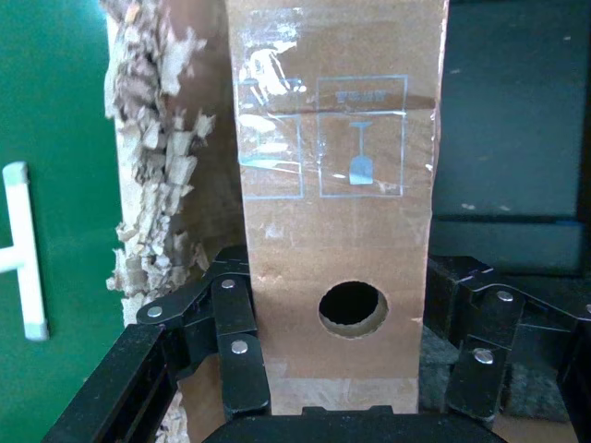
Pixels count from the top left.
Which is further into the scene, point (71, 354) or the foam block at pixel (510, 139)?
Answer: point (71, 354)
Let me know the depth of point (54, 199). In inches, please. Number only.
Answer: 15
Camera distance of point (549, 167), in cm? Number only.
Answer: 28
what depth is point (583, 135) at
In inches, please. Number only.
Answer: 11
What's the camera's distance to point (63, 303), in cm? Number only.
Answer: 40
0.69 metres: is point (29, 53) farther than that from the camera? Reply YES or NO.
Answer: NO
